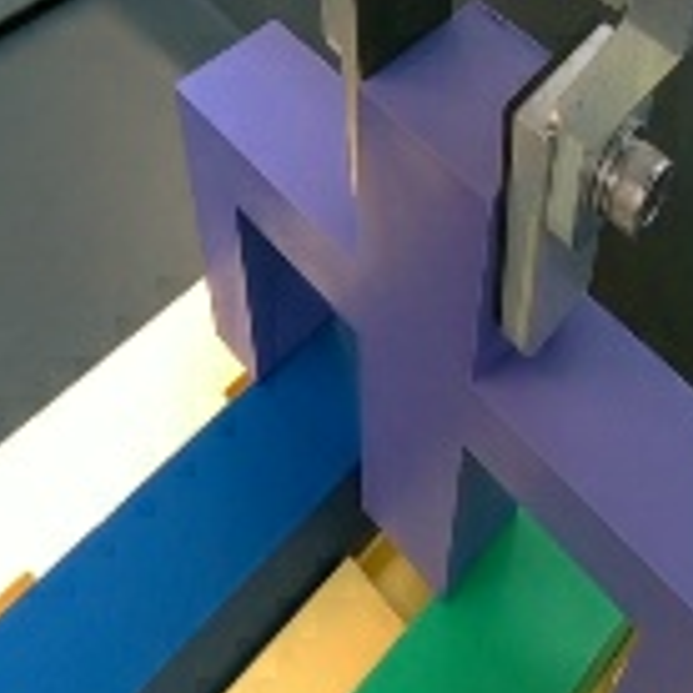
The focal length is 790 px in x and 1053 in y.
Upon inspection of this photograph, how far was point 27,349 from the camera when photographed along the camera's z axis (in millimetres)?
344

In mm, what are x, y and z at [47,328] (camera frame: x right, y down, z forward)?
(-127, -5, 349)

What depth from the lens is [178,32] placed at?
1.476 ft

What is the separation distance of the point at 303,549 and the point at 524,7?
0.18 meters

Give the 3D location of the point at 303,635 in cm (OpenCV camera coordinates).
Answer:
(-1.2, 6.1, 22.0)

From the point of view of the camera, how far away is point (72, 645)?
19.3 cm

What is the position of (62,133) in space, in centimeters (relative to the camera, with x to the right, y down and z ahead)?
(-14.1, -8.0, 41.1)

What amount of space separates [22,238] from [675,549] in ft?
1.07

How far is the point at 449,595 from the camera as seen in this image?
0.20 meters

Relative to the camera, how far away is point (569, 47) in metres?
0.12

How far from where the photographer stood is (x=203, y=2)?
46.3 centimetres

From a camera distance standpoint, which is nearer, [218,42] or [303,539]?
[303,539]

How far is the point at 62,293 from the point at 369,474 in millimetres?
209

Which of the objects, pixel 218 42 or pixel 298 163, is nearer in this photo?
pixel 298 163

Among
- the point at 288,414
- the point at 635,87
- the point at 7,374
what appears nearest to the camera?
the point at 635,87

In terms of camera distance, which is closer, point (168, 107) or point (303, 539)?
point (303, 539)

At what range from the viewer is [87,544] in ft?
0.68

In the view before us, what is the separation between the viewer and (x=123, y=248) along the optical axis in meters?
0.37

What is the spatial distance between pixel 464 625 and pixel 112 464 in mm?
121

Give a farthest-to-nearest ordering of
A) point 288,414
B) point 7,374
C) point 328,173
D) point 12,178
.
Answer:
1. point 12,178
2. point 7,374
3. point 288,414
4. point 328,173

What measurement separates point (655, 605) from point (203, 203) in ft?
0.44

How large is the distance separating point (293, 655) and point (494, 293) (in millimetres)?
116

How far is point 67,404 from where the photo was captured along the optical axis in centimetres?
26.4
